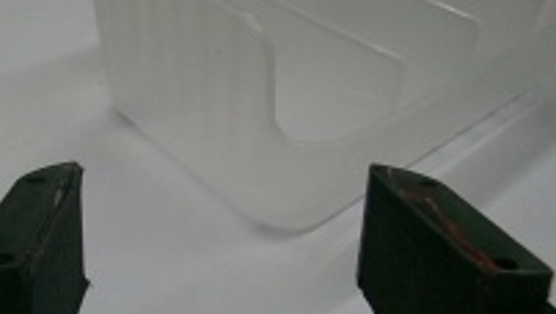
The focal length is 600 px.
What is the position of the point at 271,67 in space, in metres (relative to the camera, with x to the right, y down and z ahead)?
(-0.003, -0.028, 0.189)

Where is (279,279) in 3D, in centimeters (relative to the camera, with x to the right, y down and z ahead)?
(0.0, 4.6, 22.6)

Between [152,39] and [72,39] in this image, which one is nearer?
[152,39]

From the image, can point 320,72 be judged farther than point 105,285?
Yes

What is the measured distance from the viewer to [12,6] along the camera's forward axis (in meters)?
0.369

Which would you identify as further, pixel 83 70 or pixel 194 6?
pixel 83 70

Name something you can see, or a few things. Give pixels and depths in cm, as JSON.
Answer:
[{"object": "tray", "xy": [353, 70], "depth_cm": 26.7}]

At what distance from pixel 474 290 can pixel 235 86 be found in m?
0.141

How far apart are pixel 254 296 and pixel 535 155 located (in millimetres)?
168

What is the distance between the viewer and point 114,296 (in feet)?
0.681

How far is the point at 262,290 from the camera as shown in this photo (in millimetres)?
220

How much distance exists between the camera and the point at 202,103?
22.4 cm

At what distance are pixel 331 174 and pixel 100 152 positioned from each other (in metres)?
0.108

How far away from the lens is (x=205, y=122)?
0.230 meters

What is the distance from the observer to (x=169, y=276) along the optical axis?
0.218m

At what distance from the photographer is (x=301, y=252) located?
239mm

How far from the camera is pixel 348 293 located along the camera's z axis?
0.226 metres

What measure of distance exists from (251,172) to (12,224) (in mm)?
152
